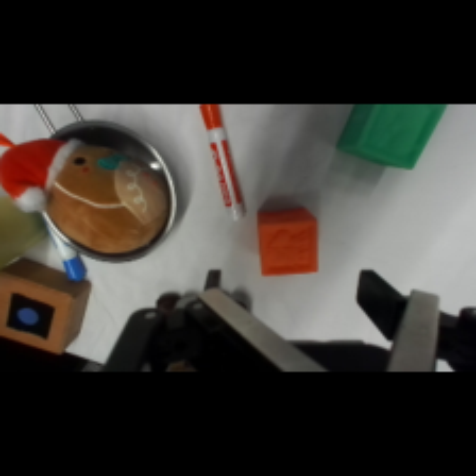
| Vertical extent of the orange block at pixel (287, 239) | 5.1 cm |
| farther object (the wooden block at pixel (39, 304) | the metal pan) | the wooden block |
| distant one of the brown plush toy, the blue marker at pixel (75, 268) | the blue marker |
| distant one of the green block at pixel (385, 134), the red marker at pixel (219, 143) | the red marker |
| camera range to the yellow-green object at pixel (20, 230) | 26.1 cm |
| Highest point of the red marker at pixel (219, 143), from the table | 1.6 cm |
